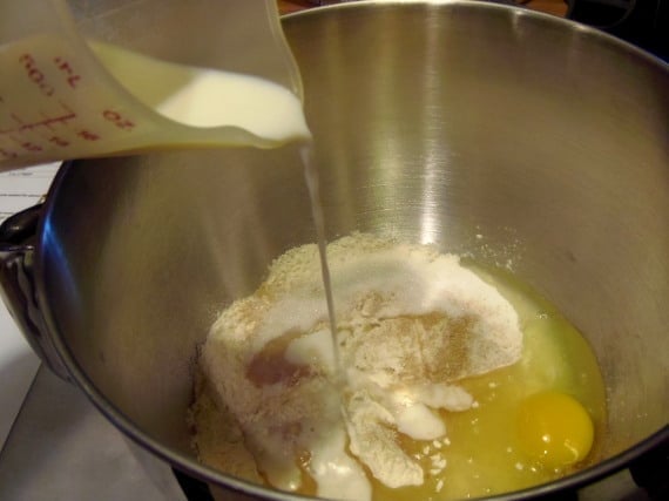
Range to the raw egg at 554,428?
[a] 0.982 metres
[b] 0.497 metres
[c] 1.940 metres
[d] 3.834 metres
b
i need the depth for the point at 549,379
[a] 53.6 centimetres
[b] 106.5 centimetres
a
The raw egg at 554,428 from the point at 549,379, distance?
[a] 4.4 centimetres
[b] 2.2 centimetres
a
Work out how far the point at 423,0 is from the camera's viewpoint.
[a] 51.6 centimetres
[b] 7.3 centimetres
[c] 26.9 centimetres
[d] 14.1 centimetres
a
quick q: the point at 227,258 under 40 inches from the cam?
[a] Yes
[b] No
a
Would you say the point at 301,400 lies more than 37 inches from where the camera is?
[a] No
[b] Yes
a
